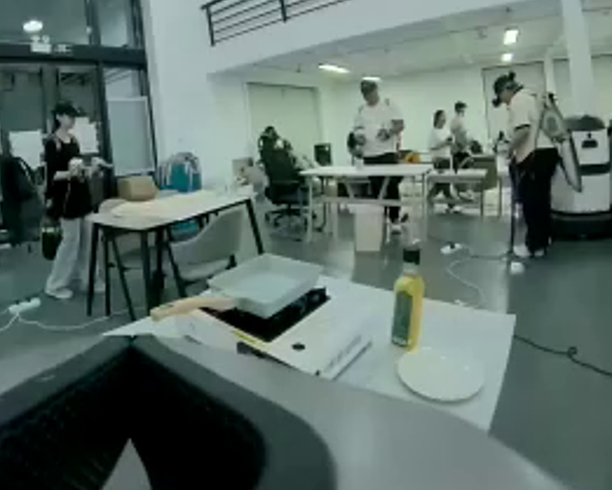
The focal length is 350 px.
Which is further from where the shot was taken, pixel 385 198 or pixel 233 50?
pixel 233 50

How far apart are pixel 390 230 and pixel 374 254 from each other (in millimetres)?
757

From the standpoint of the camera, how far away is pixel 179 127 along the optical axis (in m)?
5.415

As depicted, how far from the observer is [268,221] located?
4.948 meters

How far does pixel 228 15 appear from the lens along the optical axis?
546.2cm

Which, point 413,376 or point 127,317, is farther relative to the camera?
point 127,317

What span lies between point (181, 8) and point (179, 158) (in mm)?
3125

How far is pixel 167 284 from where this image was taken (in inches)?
105.30

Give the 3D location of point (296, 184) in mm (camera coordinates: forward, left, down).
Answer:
(4019, 85, -658)

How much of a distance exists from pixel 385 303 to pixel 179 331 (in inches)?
20.20

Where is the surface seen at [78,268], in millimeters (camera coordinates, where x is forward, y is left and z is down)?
(2483, 1760, 266)

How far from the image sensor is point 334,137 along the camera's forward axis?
905.7 centimetres

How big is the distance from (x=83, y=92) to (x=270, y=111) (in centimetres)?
437.9

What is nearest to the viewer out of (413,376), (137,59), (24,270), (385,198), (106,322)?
(413,376)

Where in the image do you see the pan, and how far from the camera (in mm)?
(270, 282), 827 mm

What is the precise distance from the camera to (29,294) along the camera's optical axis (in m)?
2.388

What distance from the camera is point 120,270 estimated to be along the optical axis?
79.46 inches

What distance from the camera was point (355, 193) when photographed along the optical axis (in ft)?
13.355
